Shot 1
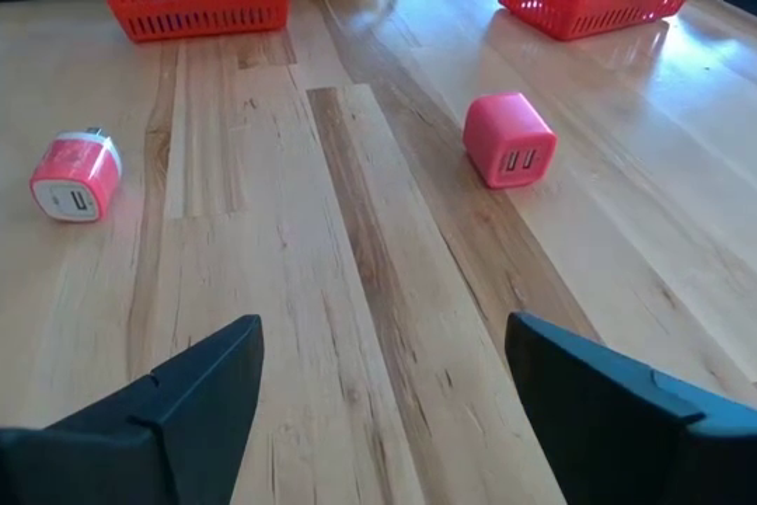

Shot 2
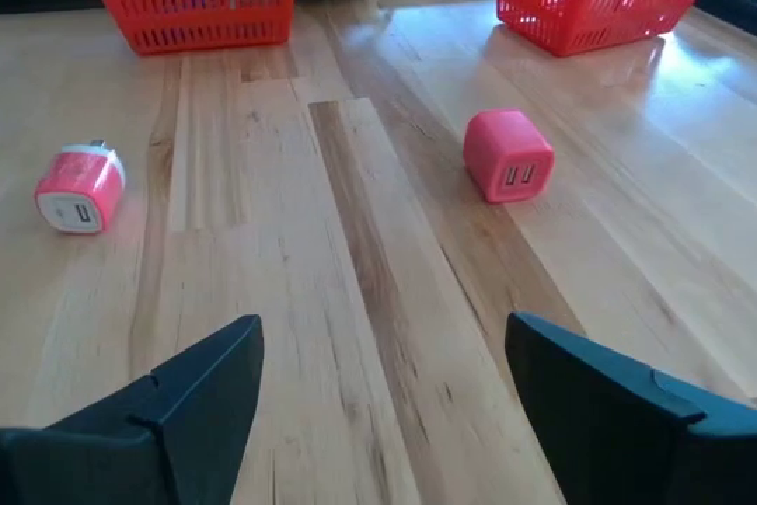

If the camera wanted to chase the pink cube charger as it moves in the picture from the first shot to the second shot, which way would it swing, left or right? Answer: left
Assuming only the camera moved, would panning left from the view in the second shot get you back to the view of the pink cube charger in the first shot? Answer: yes
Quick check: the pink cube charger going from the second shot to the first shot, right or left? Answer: right
